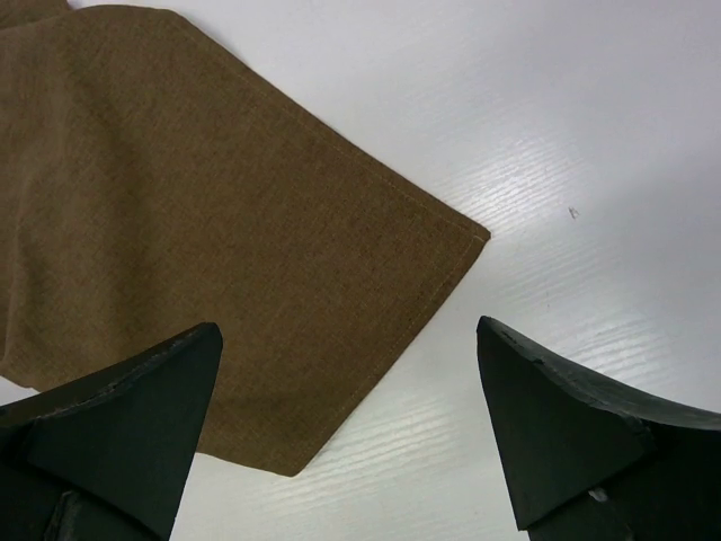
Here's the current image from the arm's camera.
> Of pixel (228, 67) and pixel (566, 154), which is a longer way from the camera?
pixel (228, 67)
> So how far away from us is pixel (442, 375) in this picture? Measure in inches. A rough figure will do.
around 11 inches
> i need the depth for pixel (304, 121)
Measure in inches. A rough figure will do.
around 12 inches
